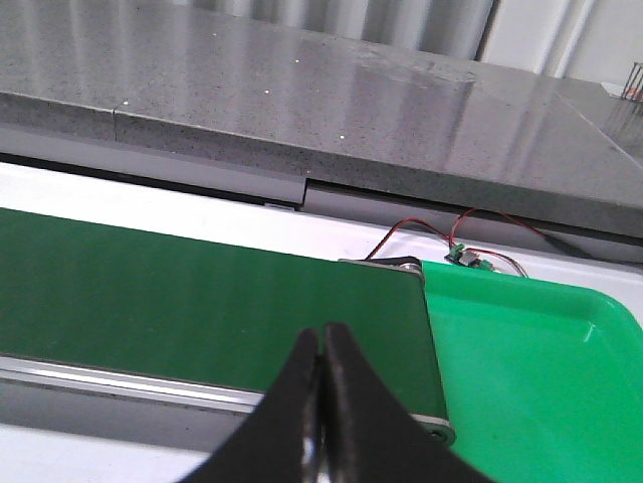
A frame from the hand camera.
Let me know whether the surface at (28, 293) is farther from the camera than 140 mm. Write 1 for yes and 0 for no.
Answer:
1
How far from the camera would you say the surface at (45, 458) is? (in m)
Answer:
0.327 m.
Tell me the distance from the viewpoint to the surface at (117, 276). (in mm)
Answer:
378 mm.
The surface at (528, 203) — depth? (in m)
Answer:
0.594 m.
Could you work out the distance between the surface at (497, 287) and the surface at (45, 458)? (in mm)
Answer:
424 mm.
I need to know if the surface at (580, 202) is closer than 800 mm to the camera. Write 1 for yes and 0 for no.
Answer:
1
